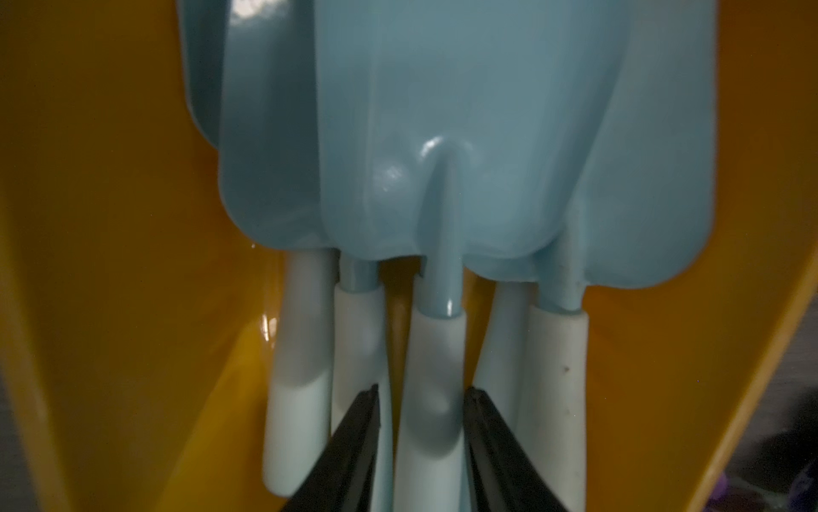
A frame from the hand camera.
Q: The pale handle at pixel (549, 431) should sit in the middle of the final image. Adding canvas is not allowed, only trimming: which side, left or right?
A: left
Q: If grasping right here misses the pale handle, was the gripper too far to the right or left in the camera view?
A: left
